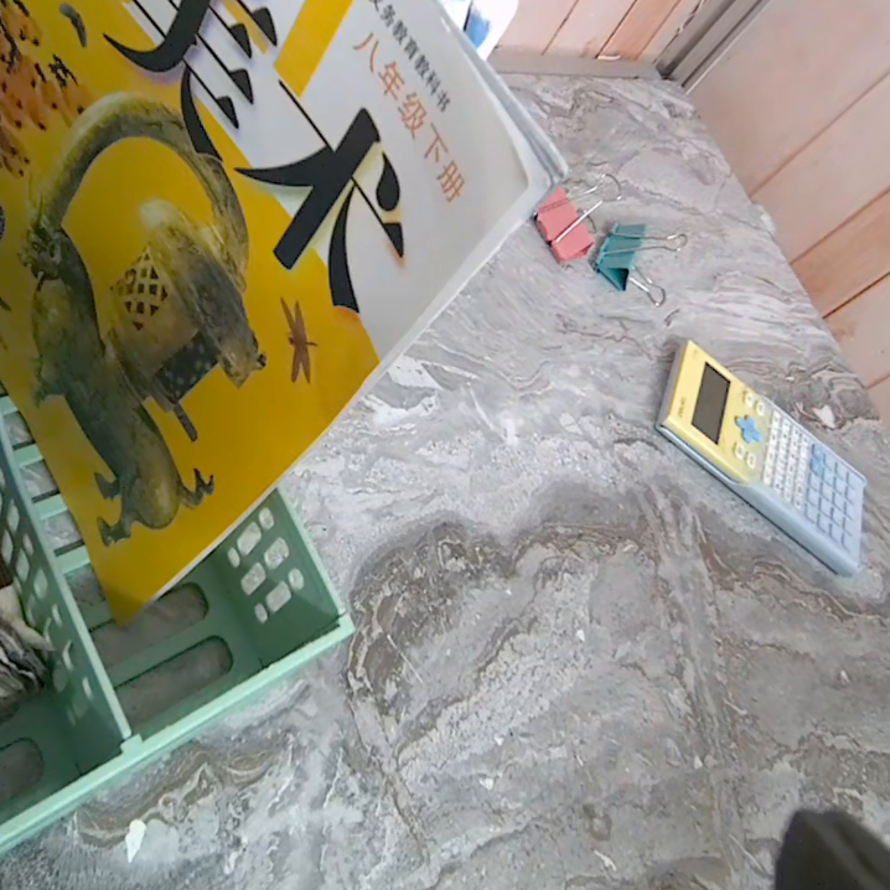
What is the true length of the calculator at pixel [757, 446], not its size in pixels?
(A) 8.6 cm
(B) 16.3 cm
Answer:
(B)
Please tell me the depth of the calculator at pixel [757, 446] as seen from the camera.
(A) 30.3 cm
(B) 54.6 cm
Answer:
(B)
